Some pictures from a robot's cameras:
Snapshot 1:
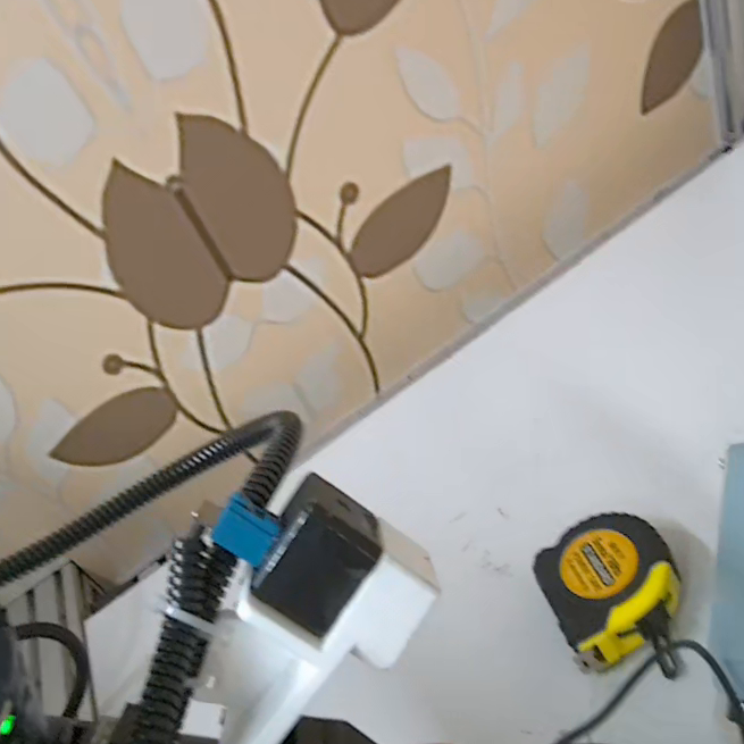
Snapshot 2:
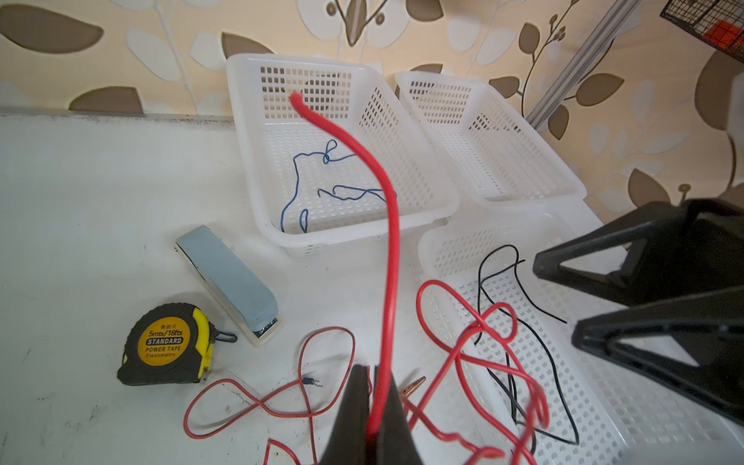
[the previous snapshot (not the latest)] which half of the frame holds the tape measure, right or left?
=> right
